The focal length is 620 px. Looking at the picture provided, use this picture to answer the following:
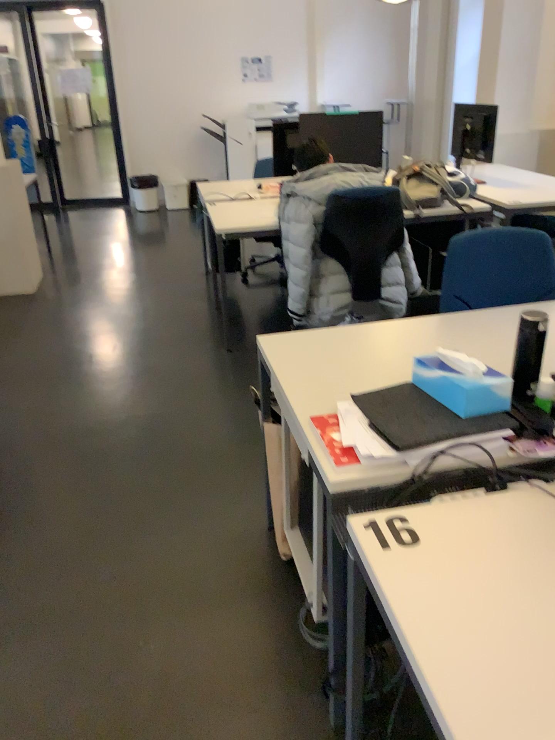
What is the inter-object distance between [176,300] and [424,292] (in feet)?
5.95

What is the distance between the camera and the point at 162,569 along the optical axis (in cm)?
202

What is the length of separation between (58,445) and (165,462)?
1.76ft

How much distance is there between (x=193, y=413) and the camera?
2.98 metres

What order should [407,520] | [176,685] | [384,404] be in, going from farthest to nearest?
[176,685] → [384,404] → [407,520]

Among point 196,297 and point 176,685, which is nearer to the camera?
point 176,685

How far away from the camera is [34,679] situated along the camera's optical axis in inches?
65.2

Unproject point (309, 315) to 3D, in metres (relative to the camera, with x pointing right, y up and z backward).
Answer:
(0.18, 0.25, -3.31)

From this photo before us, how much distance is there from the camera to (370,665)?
154cm

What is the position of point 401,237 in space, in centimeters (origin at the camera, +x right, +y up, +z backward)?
(65, 64, -317)

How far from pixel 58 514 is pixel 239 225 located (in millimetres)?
1918

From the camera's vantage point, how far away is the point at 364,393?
1.46 metres

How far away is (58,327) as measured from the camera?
13.6 ft

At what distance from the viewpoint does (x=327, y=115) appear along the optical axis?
3945 mm

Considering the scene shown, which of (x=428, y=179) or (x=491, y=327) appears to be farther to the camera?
(x=428, y=179)

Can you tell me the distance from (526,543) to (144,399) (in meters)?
2.38

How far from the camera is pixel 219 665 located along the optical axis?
1.68m

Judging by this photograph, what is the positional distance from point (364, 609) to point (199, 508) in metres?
1.19

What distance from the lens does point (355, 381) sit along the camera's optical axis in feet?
5.18

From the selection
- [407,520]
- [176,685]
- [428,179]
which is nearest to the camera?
[407,520]

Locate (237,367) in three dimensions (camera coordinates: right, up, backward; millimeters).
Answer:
(-219, -29, -3424)

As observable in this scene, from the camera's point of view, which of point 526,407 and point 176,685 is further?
point 176,685

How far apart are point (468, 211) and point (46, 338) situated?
2.78 metres
